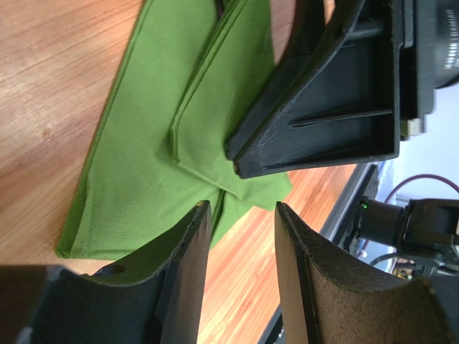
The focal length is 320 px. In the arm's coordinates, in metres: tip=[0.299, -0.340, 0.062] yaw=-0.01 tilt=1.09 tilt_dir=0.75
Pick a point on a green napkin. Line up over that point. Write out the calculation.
Green napkin: at (139, 191)
Spot straight below the gripper: (169, 191)
Gap right in the image ≈ -0.020 m
Gap up in the image ≈ 0.004 m
Image right, in the arm's axes = (cos(yaw), sin(yaw)) = (cos(-0.01), sin(-0.01)) = (1.000, -0.010)
Image up, in the arm's axes = (-sin(yaw), cos(yaw)) = (0.010, 1.000)
Move = gap right × image right + gap up × image up = -0.020 × (1.000, -0.010) + 0.004 × (0.010, 1.000) = (-0.020, 0.004) m
Goal = tip + move = (0.299, -0.340) + (-0.020, 0.004) = (0.279, -0.336) m
Distance to move = √((-0.020)² + 0.004²) = 0.02040 m
Lined up to begin with (within 0.02 m)? 0.02040 ≥ 0.02, so no
